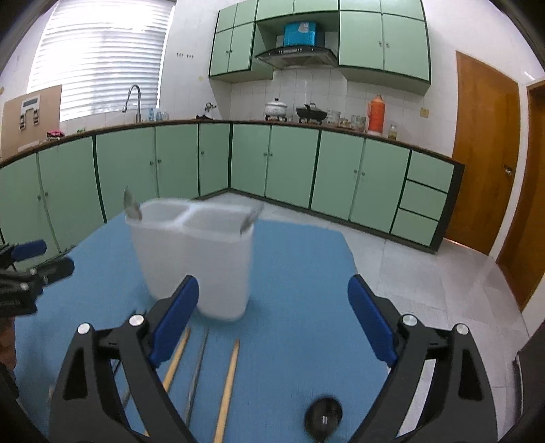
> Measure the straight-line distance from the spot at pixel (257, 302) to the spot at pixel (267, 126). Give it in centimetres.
approximately 177.7 centimetres
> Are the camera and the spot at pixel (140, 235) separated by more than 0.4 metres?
no
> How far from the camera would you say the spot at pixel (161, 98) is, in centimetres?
approximately 161.6 centimetres
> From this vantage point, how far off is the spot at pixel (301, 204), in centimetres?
approximately 186.3 centimetres
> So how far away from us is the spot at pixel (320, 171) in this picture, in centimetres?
approximately 166.2 centimetres
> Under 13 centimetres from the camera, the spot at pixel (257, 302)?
no
